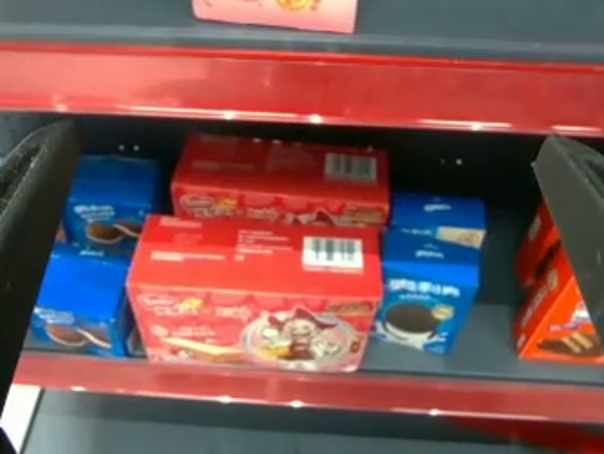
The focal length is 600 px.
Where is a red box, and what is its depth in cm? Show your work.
Location: (254, 293)
Edge pixels: (128, 287), (379, 302)
Apparent size = sqrt((379 - 128)^2 + (302 - 287)^2) = 251 px
Real size ≈ 23.7 cm
Depth = focal length * real size / apparent size = 600 * 23.7 / 251 = 56.7 cm
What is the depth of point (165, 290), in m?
0.57
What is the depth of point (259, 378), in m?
0.65
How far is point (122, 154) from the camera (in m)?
0.78
